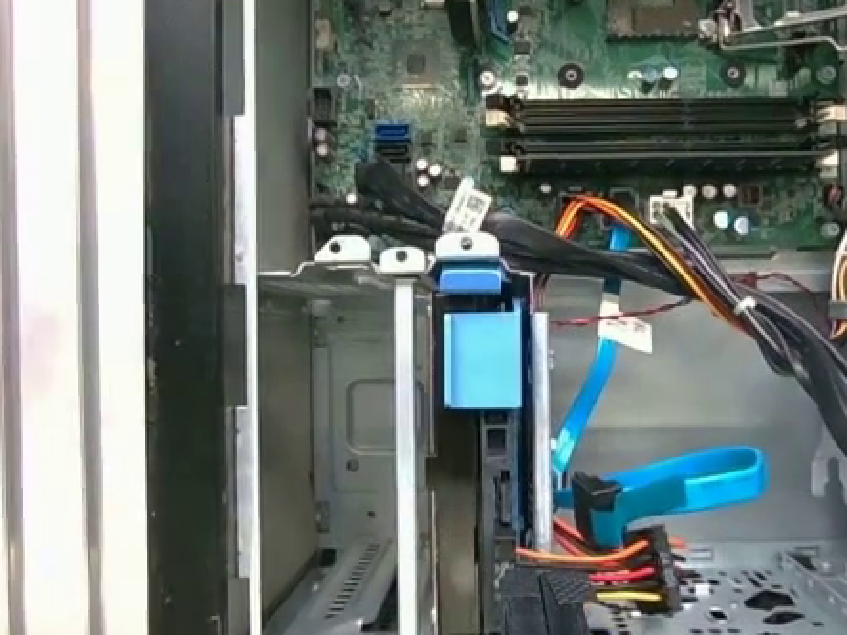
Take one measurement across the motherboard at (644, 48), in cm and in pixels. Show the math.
Actual size ≈ 23.8 cm
Opposite edges: (314, 48), (834, 48)
Apparent size = 834 − 314 = 520 px
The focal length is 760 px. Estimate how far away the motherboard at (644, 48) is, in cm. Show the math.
Depth = focal length × actual size / apparent size = 760 × 23.8 / 520 = 34.8 cm
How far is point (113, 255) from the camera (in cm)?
36.9
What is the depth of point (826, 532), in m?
0.360
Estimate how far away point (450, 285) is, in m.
0.202
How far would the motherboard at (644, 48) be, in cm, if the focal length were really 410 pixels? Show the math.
Depth = focal length × actual size / apparent size = 410 × 23.8 / 520 = 18.8 cm
